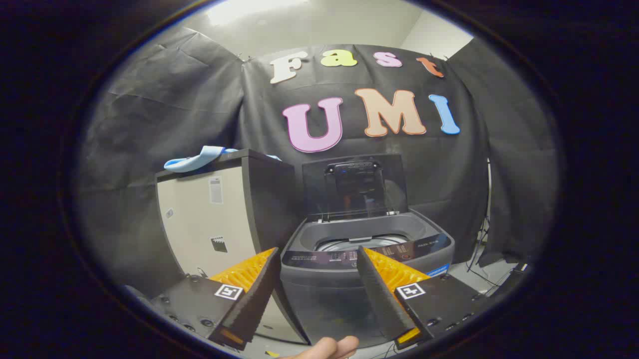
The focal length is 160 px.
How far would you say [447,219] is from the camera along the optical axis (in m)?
0.679

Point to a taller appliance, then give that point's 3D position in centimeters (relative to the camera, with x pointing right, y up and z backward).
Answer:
(225, 214), at (-18.3, -6.0, -26.3)

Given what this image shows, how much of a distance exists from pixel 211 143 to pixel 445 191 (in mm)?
1187

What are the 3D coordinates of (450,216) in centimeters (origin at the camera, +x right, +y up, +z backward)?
(69.1, -19.0, -67.6)

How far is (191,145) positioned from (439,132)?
3.900 ft

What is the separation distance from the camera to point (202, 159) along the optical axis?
9.75 inches

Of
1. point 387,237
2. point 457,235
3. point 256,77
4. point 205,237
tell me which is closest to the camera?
point 205,237

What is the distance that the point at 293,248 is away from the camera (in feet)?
1.144

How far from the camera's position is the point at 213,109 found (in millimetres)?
596

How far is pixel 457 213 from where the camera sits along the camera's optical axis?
0.668 m

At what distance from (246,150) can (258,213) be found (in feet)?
0.419

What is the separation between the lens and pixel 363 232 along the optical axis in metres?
0.505

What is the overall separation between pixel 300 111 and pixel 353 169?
1.556ft

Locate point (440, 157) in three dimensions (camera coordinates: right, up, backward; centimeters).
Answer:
(59.8, 16.9, -66.7)

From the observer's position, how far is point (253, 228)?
0.255 meters

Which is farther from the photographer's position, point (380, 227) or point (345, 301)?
point (380, 227)

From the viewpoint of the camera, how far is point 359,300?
9.62 inches

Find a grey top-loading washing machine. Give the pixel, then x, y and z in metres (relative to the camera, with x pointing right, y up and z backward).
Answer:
(322,282), at (-0.001, -0.205, -0.252)

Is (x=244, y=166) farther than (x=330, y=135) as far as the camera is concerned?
No
